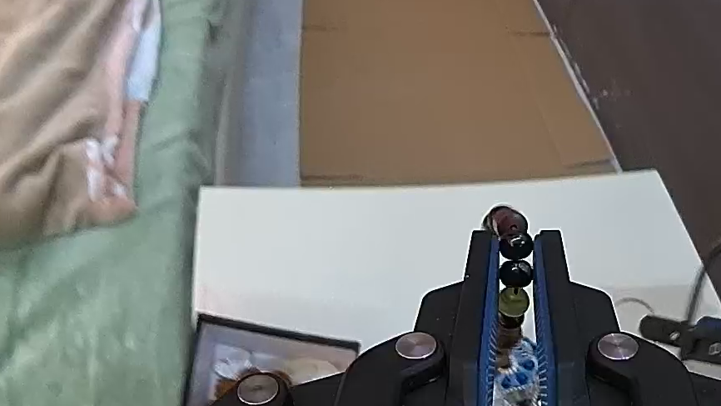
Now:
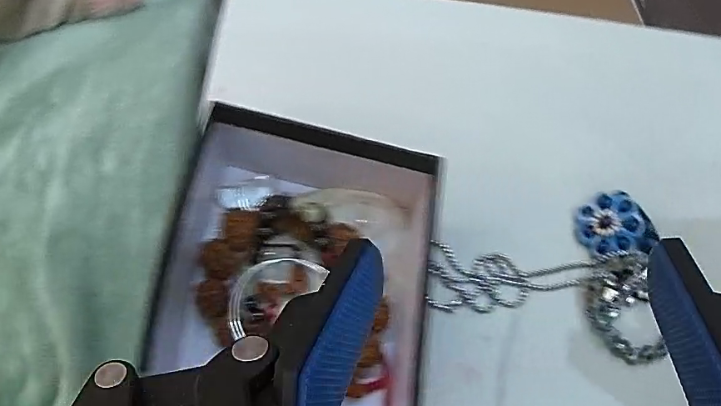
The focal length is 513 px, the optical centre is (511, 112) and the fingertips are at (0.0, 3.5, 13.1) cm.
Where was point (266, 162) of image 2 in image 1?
[244, 345]
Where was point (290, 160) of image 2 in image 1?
[260, 344]
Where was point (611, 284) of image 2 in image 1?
out of view
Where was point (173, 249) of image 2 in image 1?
out of view
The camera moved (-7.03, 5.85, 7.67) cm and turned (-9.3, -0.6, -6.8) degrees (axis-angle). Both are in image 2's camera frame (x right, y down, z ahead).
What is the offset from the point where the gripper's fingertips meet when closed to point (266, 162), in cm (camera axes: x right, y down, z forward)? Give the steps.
In image 1: (244, 345)
Lens distortion: too large to triangulate
Estimated depth ≈ 21.9 cm
Right of the camera ≈ -11.4 cm
Down from the camera ≈ 2.4 cm
From the fingertips = (right, down, depth) - fingertips = (-11.4, 2.4, 21.9) - (0.0, 3.5, 13.1) = (-11.4, -1.1, 8.8) cm
Is that point where the fingertips would close? no
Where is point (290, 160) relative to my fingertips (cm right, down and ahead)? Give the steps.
In image 1: (260, 344)
Lens distortion: too large to triangulate
Estimated depth ≈ 21.6 cm
Right of the camera ≈ -10.0 cm
Down from the camera ≈ 2.2 cm
From the fingertips = (right, down, depth) - fingertips = (-10.0, 2.2, 21.6) - (0.0, 3.5, 13.1) = (-10.0, -1.3, 8.5) cm
Is that point where the fingertips would close? no
